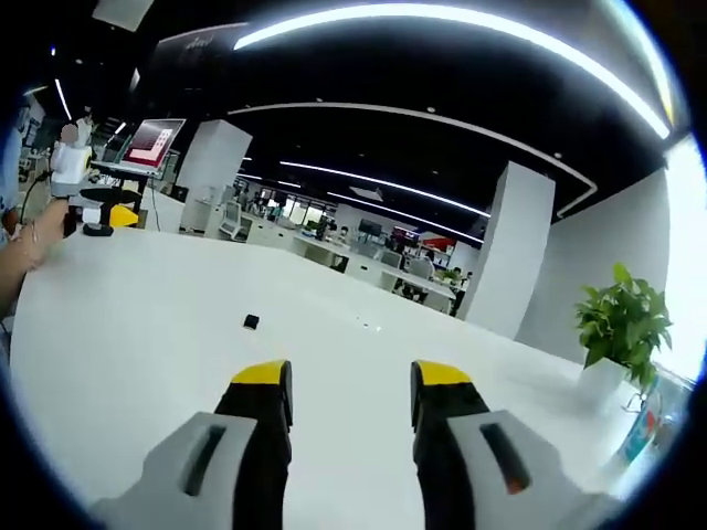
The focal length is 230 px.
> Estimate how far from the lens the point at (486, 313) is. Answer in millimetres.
about 2169 millimetres
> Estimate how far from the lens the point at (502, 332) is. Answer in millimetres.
about 2079 millimetres
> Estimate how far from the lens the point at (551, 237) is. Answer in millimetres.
about 2494 millimetres
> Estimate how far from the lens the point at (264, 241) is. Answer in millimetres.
about 2786 millimetres
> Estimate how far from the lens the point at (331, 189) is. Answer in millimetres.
about 4099 millimetres
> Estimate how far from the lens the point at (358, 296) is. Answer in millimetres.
about 761 millimetres
